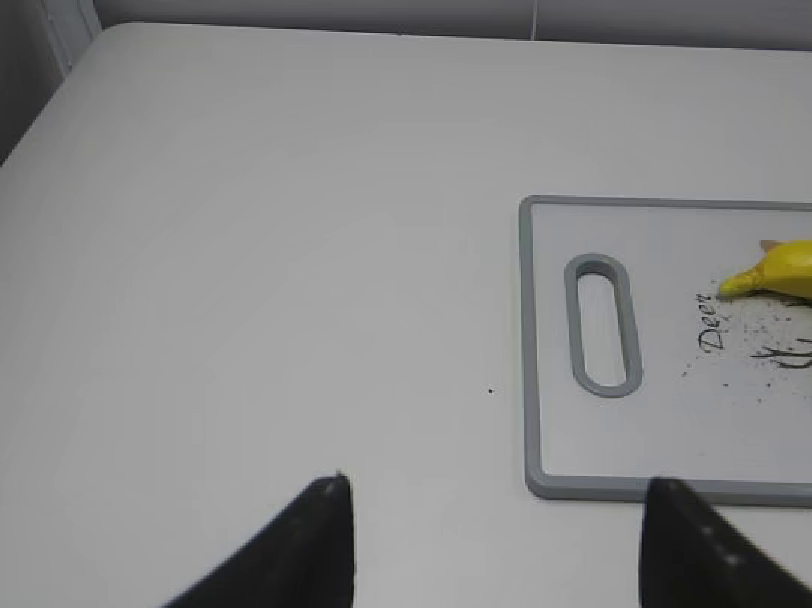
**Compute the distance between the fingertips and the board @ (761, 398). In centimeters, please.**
32.6

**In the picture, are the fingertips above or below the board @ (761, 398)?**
below

